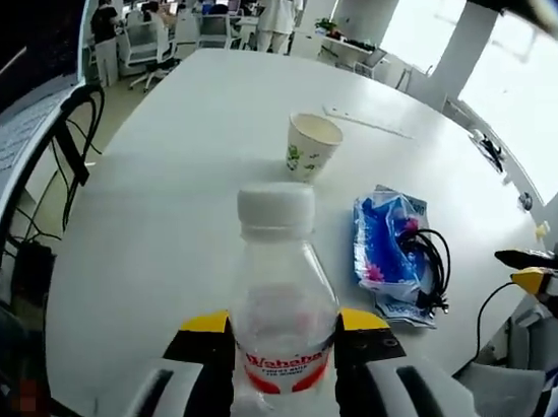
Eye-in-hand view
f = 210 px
straight-line distance the paper cup at (315, 145) to the bottle at (284, 305) (inches) = 8
camera-nearest of the bottle and the paper cup = bottle
